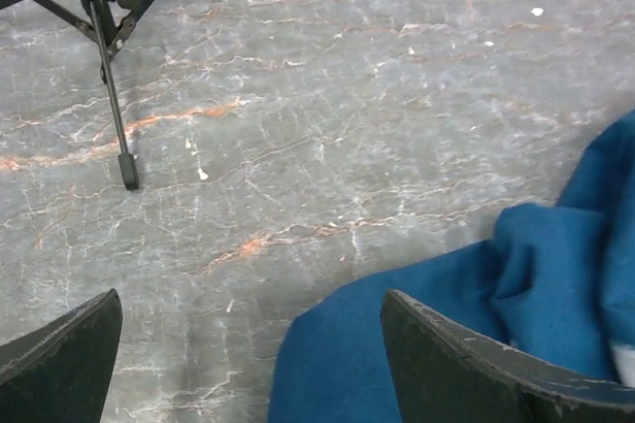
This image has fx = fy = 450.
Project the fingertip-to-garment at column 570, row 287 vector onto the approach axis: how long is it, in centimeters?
3.9 cm.
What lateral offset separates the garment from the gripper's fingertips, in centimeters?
15.3 cm to the right.
